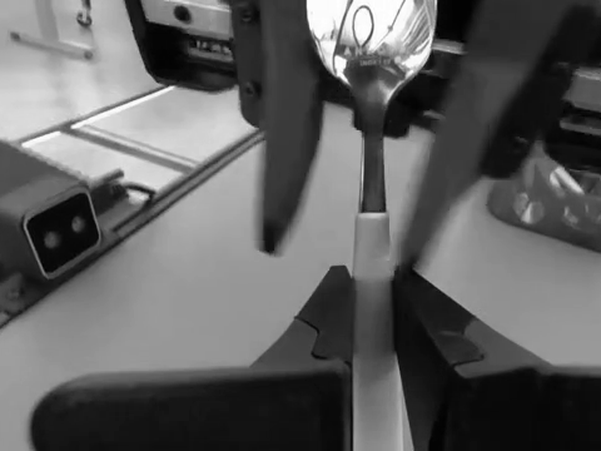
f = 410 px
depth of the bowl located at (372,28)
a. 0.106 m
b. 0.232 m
a. 0.106 m
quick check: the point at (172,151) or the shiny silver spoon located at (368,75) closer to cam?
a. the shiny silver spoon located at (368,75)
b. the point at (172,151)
a. the shiny silver spoon located at (368,75)
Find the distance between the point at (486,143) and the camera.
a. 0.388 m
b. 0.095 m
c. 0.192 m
b. 0.095 m
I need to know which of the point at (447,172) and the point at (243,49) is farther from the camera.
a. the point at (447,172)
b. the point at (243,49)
b. the point at (243,49)
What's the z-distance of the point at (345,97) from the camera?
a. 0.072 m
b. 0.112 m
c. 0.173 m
b. 0.112 m
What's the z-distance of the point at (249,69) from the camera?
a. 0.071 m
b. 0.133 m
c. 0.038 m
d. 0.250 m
b. 0.133 m
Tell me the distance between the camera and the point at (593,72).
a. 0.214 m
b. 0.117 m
b. 0.117 m
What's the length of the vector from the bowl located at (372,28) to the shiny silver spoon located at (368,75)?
0.012 m
